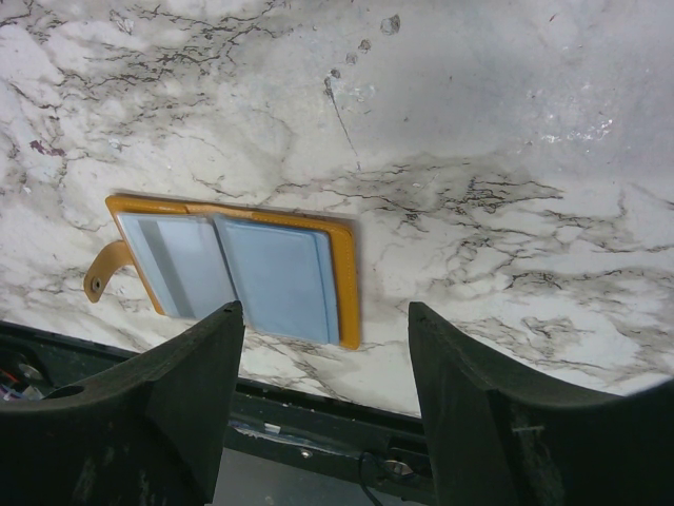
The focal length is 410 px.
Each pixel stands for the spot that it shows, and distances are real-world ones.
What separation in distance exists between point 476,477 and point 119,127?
0.23m

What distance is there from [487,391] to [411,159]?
0.14 meters

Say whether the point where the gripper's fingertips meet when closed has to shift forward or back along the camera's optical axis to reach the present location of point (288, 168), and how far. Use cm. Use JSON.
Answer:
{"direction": "forward", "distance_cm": 6.0}

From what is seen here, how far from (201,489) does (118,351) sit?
13.74 inches

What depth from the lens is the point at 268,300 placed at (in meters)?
0.27

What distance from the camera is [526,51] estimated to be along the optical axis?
0.15 m

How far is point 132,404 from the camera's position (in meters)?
0.07

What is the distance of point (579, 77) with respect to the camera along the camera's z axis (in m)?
0.15

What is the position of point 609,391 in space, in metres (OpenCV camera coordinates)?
(0.163, 0.082, 0.247)

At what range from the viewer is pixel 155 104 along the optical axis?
20.7cm

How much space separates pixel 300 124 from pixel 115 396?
0.15 meters

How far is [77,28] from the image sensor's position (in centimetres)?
19.3

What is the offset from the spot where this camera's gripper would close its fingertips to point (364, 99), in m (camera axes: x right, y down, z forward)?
(0.016, -0.086, 0.027)

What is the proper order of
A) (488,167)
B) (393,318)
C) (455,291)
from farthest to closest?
(393,318), (455,291), (488,167)

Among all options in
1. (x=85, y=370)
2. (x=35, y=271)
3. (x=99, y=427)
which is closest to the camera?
(x=99, y=427)

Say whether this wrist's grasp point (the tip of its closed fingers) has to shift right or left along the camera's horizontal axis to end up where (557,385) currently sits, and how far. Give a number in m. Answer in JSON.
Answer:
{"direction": "right", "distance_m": 0.045}

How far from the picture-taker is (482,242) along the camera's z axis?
0.21 m

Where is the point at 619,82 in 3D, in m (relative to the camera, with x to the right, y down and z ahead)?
(0.100, -0.062, 0.147)

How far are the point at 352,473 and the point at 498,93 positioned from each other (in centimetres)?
38.6

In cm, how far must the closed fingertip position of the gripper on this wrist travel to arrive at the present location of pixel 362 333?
13.3

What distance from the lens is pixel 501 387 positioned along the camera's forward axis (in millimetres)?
71

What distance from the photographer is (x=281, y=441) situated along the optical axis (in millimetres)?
416

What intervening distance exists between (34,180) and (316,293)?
0.670 feet

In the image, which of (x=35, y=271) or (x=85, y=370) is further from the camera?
(x=85, y=370)

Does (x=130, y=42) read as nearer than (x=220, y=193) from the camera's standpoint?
Yes

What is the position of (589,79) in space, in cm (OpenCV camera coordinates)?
(9.1, -6.4, 14.8)
